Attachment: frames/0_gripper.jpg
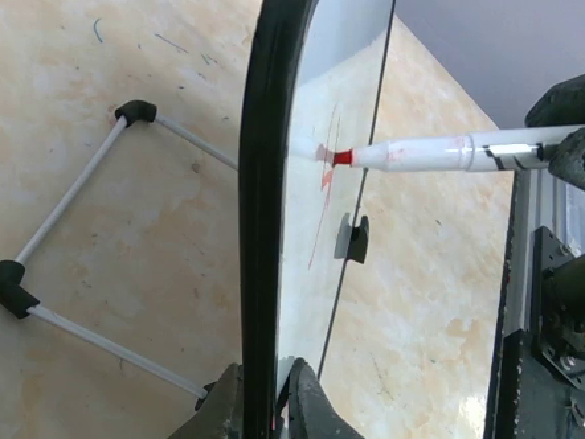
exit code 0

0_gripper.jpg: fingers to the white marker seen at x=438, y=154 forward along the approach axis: 3.7 cm
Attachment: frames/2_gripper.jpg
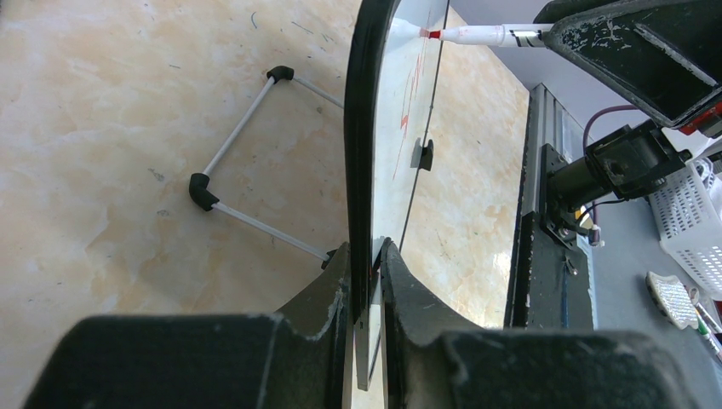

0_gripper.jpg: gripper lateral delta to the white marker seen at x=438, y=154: 4.2 cm right
